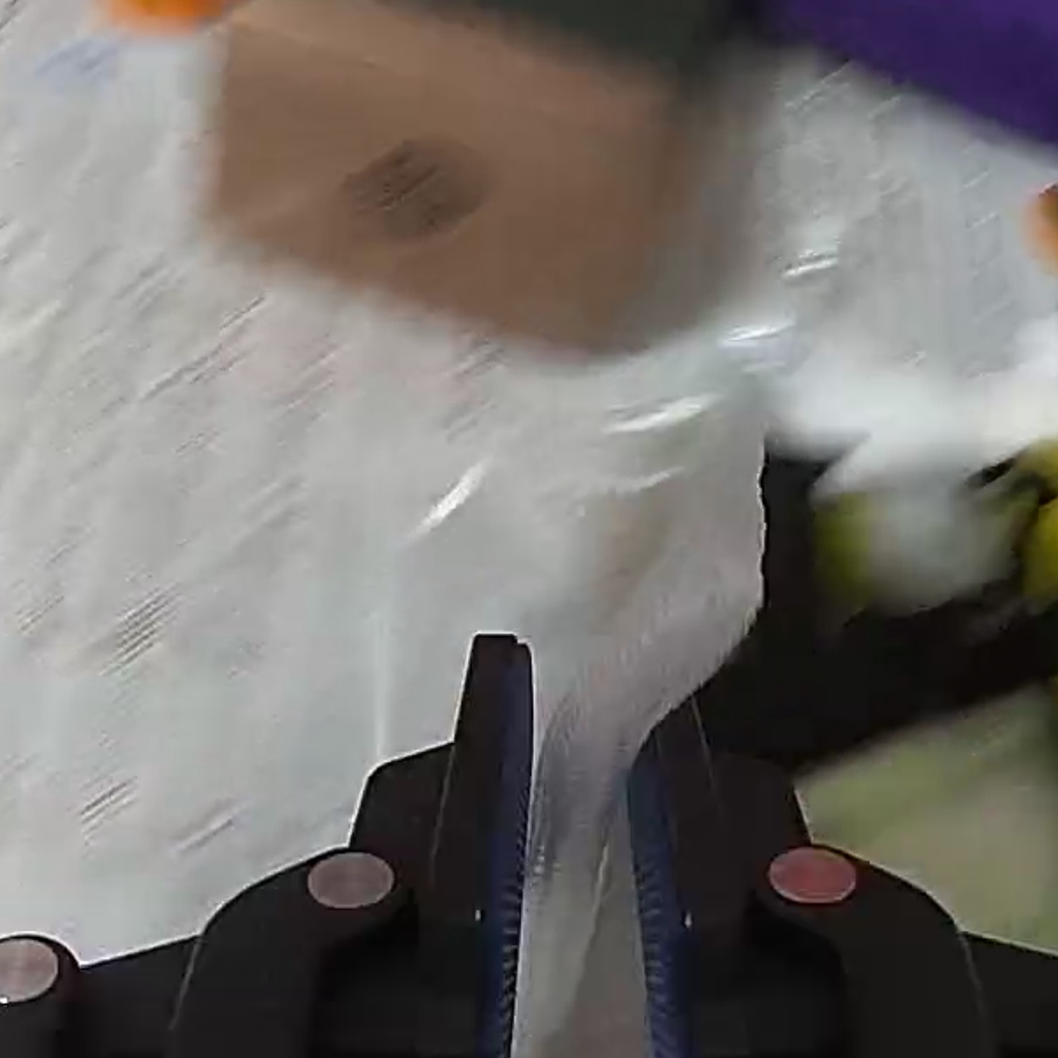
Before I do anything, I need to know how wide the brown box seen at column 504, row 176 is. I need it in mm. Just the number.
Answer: 78
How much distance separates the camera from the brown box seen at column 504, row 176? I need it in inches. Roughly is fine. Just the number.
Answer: 7
